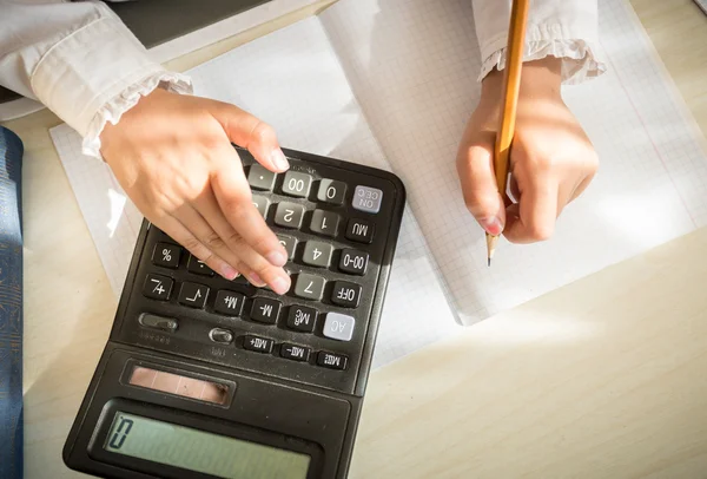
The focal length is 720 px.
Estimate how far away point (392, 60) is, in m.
0.48
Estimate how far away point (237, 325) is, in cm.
43.4
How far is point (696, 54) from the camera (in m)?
0.47
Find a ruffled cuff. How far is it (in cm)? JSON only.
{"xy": [563, 50], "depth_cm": 44.5}
